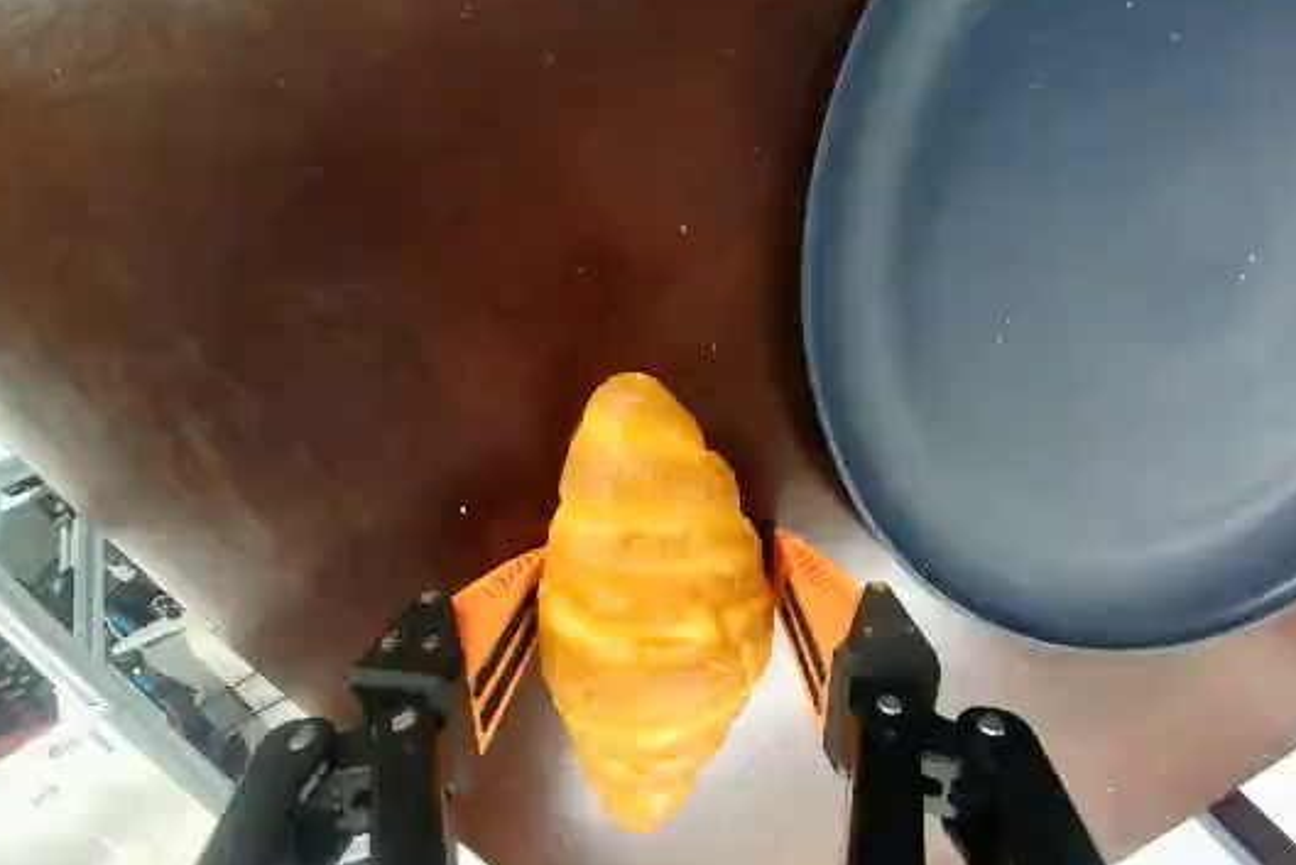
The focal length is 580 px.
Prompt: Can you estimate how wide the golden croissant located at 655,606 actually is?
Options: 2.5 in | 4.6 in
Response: 2.5 in

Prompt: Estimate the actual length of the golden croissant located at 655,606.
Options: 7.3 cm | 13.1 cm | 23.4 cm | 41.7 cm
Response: 13.1 cm

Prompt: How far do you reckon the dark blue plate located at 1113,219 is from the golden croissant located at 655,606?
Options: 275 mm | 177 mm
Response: 177 mm

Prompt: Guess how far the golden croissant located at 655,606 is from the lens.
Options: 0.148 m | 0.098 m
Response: 0.148 m

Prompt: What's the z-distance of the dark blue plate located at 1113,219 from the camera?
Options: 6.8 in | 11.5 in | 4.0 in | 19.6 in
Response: 6.8 in

